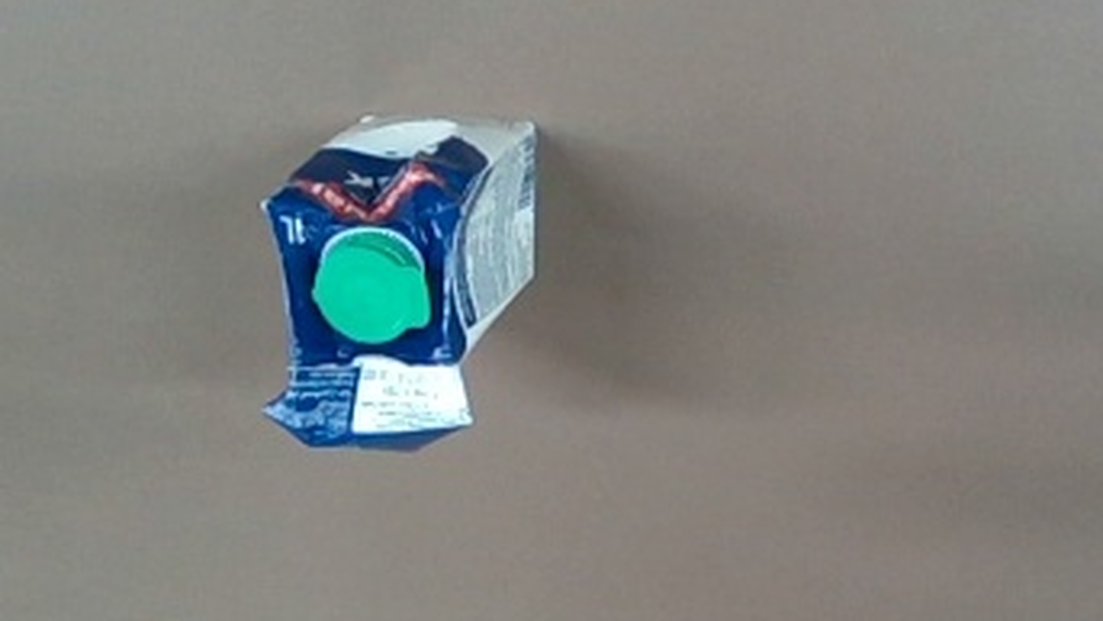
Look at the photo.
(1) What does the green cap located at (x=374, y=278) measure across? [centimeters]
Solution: 3.4
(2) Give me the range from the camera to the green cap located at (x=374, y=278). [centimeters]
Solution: 37.5
